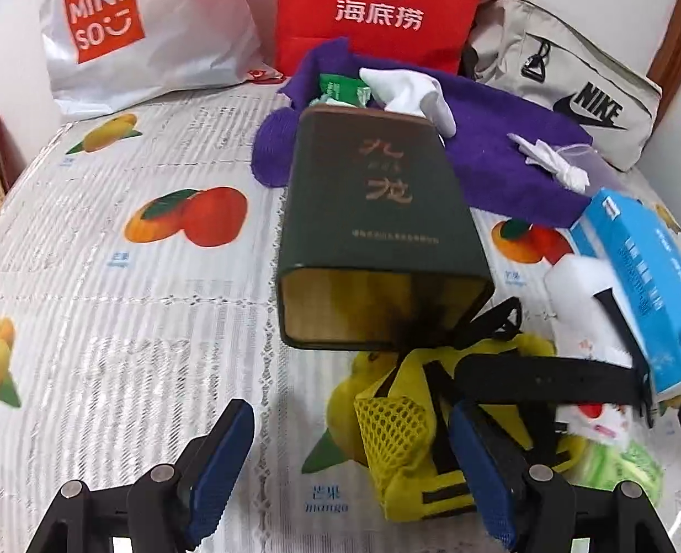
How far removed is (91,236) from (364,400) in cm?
20.2

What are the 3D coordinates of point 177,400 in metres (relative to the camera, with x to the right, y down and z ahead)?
(-0.074, 0.053, 0.132)

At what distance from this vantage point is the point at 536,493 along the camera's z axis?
0.057 m

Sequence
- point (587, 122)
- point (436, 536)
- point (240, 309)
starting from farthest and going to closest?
point (587, 122), point (240, 309), point (436, 536)

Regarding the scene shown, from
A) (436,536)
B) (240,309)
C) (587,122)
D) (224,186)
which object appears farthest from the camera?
(587,122)

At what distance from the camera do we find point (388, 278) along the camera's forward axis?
0.370ft

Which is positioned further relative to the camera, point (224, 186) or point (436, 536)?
point (224, 186)

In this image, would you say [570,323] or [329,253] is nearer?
[329,253]

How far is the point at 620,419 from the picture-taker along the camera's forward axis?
4.36 inches

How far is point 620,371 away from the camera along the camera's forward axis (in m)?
0.124

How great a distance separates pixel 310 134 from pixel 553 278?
0.570 feet

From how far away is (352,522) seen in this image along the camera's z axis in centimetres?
10.9

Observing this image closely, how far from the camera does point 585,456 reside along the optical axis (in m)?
0.106

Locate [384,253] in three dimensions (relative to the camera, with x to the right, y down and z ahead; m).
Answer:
(0.015, -0.008, 0.112)

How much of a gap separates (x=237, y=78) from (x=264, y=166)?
0.628ft

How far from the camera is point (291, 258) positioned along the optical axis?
0.110 m

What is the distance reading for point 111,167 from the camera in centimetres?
22.8

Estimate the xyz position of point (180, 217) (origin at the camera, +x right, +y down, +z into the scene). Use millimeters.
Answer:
(-101, -40, 198)

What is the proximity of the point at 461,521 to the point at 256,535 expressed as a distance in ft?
0.284

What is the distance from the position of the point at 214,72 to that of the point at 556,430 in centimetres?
40.0

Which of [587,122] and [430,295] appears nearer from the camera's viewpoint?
[430,295]

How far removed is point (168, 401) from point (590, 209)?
30.9 cm

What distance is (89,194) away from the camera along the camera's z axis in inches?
8.16
